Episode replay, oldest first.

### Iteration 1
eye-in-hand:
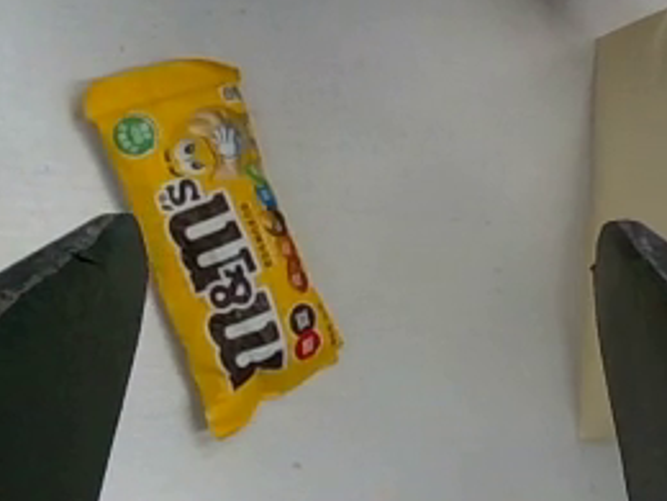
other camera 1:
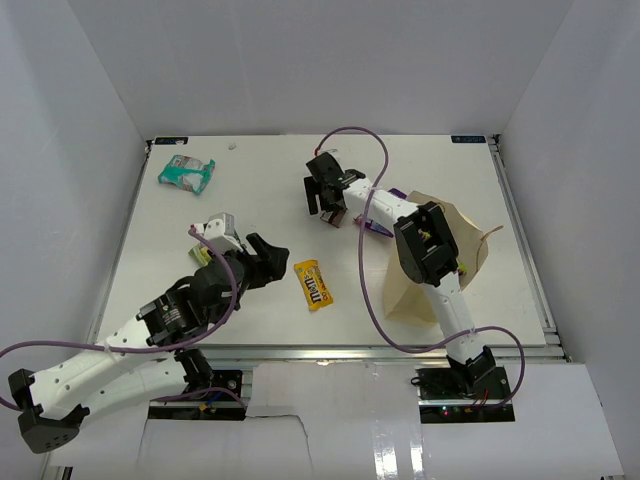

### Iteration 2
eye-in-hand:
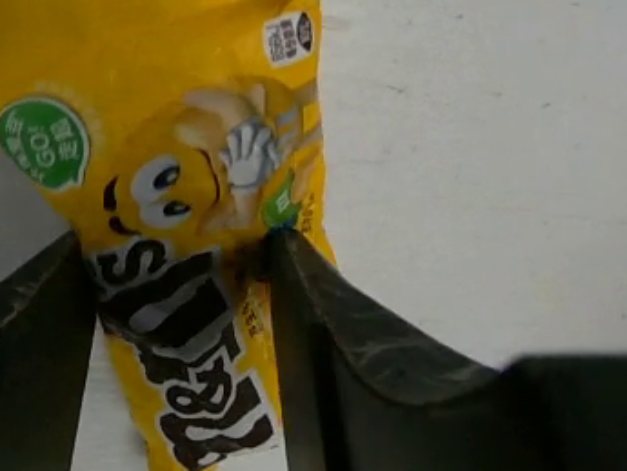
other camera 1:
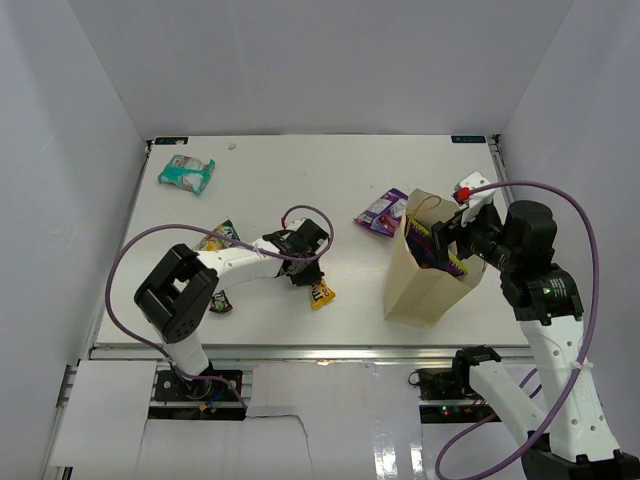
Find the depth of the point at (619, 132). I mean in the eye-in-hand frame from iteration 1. Relative to the camera, the point at (619, 132) sits at a depth of 48.5 cm.
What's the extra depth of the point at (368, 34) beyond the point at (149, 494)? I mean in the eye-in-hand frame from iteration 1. Relative to the camera, the point at (368, 34) is deeper than the point at (149, 494) by 7.7 cm.
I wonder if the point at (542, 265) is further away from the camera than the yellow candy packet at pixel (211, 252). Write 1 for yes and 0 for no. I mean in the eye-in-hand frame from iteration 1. 1
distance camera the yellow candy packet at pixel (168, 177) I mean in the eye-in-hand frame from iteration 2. The camera sees the yellow candy packet at pixel (168, 177) at a depth of 11.8 cm.
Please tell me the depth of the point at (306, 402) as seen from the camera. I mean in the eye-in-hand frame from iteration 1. The camera is separated from the point at (306, 402) by 40.7 cm.
